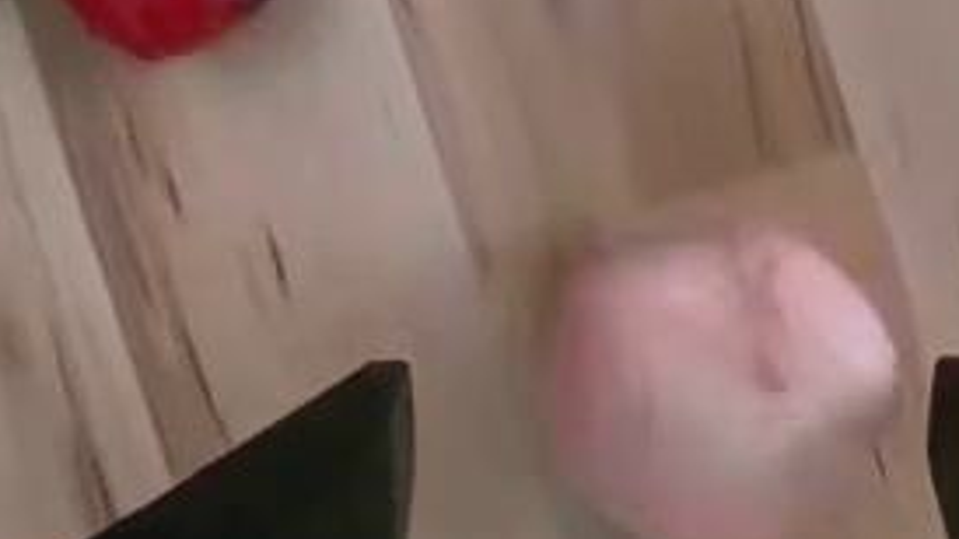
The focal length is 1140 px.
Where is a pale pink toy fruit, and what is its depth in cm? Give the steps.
Position in the image: (722, 383)
Edge pixels: (552, 421), (898, 373)
Apparent size = √((898 - 552)² + (421 - 373)²) = 349 px
Physical size ≈ 3.3 cm
Depth = focal length × physical size / apparent size = 1140 × 3.3 / 349 = 10.8 cm
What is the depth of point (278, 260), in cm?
13.2
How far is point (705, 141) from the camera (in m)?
0.123
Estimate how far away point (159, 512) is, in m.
0.074
